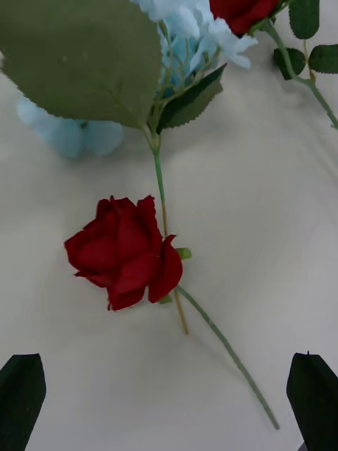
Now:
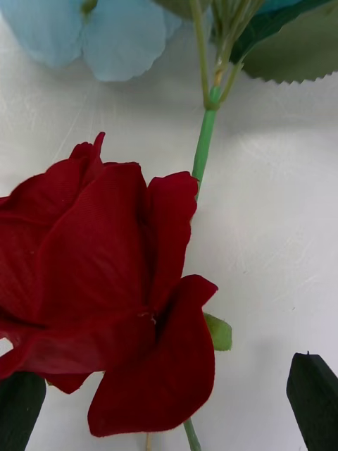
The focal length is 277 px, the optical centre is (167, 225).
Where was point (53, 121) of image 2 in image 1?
[81, 181]
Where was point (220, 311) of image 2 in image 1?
[193, 247]
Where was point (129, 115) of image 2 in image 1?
[115, 166]
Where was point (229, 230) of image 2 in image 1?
[182, 204]
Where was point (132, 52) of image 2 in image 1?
[108, 138]
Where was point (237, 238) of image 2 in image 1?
[187, 207]
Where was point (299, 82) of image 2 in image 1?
[188, 122]
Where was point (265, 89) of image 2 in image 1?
[173, 131]
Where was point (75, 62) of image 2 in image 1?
[82, 151]
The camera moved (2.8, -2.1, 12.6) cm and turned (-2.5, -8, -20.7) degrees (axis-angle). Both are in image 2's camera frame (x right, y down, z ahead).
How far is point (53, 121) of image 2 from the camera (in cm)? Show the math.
Match in image 1: (81, 181)
Lens distortion: small
With the camera's turn undone = (81, 181) rotated by (2.5, 8, 20.7) degrees = (143, 150)
Parallax in x = 143 - 53 = 90 px
Pixels from centre = 143 - 167 = -24 px
Depth = (focal length * move right - pixels from centre * move ahead) / parallax = (277 * 2.8 - (-24) * 12.6) / 90 = (775.6 - (-302.4)) / 90 = 1078 / 90 = 12.0 cm
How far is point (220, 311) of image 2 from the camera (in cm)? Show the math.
Match in image 1: (193, 247)
Lens distortion: small
With the camera's turn undone = (193, 247) rotated by (2.5, 8, 20.7) degrees = (224, 250)
Parallax in y = 250 - 311 = -61 px
Pixels from centre = 250 - 225 = 25 px
Depth = (focal length * move down - pixels from centre * move ahead) / parallax = (277 * (-2.1) - 25 * 12.6) / (-61) = (-581.7 - 315) / (-61) = -896.7 / (-61) = 14.7 cm
